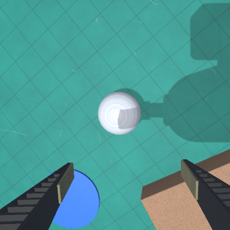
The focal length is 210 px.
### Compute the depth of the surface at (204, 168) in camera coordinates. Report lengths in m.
approx. 0.263 m

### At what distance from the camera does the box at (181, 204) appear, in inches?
approx. 10.3 in

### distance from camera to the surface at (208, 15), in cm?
approx. 26.2 cm

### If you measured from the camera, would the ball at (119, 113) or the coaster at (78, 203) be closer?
the ball

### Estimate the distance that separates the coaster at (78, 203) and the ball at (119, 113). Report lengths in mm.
approx. 176 mm

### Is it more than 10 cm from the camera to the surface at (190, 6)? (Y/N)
Y

